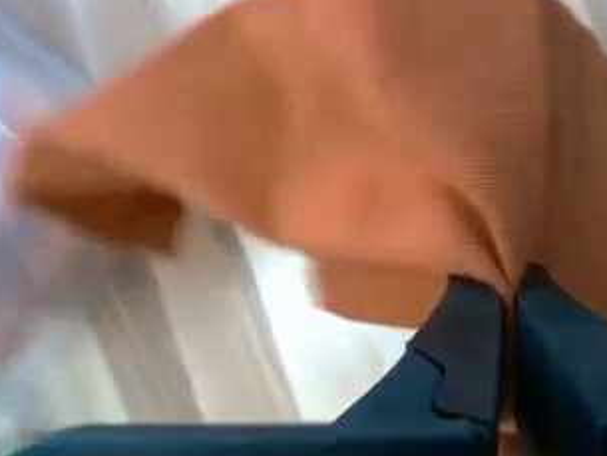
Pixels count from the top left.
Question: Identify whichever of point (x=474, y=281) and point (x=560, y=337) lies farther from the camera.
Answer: Point (x=474, y=281).

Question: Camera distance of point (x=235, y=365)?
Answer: 30.9 centimeters.

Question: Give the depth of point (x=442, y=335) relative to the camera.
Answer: 7.6 centimeters.

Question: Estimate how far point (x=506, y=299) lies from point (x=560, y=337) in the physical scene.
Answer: 1.6 centimeters.

